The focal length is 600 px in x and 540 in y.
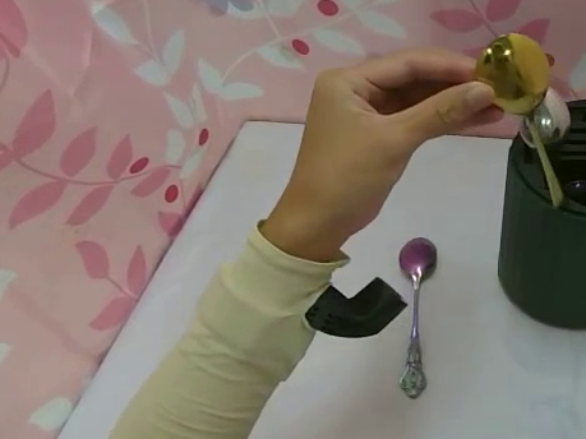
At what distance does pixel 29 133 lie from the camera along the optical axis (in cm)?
52.6

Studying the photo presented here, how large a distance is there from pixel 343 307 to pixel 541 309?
303mm

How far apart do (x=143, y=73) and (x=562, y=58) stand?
44.7 cm

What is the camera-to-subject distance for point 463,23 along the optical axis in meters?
0.62

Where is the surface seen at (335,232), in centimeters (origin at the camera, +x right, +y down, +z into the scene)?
(2.3, 0.8, 32.9)

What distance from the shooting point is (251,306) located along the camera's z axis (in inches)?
13.46

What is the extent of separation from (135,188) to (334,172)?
16.91 inches

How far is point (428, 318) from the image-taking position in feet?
2.02

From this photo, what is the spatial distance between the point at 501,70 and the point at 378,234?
43.6 cm

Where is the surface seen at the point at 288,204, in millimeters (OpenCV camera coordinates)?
(-2, -9, 325)

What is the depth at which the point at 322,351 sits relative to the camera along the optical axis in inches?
24.38

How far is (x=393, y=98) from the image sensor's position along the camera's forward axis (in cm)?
32.6

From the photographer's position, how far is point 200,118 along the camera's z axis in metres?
0.76

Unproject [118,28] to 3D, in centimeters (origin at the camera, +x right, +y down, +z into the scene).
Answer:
(-16.7, -21.1, 64.4)

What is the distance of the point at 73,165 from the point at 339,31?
33.3 centimetres

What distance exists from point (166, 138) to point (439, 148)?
0.36 meters

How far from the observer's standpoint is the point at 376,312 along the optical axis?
1.143 feet

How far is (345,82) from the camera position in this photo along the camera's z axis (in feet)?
1.00
